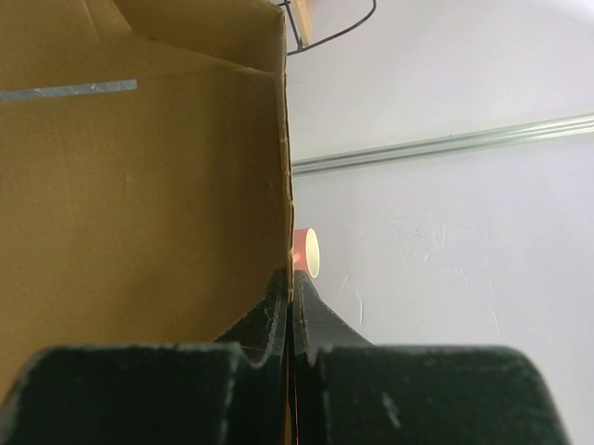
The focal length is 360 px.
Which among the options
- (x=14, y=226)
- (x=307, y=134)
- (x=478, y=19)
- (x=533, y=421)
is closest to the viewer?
(x=533, y=421)

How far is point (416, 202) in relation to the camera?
2.386ft

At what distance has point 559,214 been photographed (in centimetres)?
62.7

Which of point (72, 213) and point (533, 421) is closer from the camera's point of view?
point (533, 421)

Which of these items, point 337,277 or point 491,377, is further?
point 337,277

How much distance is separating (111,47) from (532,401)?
0.20 metres

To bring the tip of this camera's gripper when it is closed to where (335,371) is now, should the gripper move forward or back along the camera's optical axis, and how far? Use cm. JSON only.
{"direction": "back", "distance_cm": 11.7}

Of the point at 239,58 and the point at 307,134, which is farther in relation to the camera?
the point at 307,134

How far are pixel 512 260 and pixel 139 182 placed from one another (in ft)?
2.03

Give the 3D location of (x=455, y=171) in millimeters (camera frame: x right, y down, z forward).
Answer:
(329, -106, 744)

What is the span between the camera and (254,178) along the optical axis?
0.554 ft

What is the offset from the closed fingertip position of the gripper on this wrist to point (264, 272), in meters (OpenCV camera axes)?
(-0.012, 0.002, 0.017)

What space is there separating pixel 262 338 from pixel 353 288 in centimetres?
59.6

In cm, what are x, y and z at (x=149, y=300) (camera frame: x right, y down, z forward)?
(-6.8, 3.6, 16.9)

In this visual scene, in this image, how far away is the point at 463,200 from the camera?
698 millimetres

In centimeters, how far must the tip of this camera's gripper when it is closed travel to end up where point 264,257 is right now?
2.1

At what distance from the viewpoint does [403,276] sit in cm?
64.2

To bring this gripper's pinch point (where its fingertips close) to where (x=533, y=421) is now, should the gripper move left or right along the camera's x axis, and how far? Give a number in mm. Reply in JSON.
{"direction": "right", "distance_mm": 21}

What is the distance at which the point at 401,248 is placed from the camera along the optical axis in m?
0.68

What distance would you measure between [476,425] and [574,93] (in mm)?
850

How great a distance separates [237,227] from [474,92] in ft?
2.23

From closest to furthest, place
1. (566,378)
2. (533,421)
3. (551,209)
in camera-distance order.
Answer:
(533,421) < (566,378) < (551,209)

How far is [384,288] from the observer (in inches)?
25.14

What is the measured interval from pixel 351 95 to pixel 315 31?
0.475 ft

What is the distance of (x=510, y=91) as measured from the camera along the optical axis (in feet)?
2.21

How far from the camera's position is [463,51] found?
0.62 m

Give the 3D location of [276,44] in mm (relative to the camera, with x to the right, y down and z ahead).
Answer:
(-8, -76, 154)
